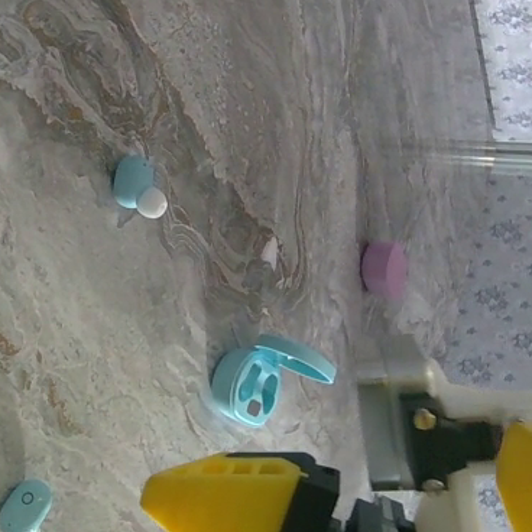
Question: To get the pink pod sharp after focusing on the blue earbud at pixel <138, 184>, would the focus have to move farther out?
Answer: yes

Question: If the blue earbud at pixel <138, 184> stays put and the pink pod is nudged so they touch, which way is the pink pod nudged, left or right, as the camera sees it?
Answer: left

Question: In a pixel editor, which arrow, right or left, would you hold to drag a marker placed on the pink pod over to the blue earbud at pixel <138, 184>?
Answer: left

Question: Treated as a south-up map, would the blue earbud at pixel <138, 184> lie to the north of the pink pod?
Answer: no

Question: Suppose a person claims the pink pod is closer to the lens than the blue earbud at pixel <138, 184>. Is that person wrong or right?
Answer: wrong

